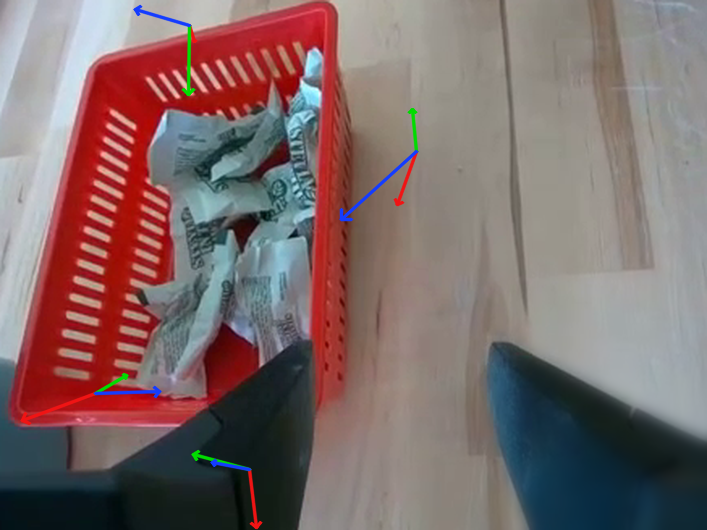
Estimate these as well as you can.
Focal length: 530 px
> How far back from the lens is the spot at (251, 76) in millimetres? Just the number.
223
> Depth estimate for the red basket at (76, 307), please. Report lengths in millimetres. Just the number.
199
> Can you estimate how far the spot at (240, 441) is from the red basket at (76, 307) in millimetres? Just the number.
163
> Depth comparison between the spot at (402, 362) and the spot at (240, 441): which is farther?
spot at (402, 362)
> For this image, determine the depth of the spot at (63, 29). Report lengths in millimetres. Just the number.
339
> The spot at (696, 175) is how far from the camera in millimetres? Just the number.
187
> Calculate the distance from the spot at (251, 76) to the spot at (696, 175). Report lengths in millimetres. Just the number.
177
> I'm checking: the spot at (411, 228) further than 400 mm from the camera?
No
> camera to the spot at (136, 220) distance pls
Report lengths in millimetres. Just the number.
232
